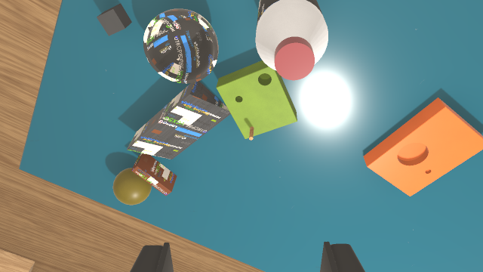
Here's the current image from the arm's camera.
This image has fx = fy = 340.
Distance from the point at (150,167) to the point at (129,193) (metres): 0.047
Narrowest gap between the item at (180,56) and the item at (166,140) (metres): 0.015
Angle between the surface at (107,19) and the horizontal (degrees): 0
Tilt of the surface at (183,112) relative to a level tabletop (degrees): 32
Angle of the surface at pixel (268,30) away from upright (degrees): 31
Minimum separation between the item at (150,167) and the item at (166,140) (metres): 0.019
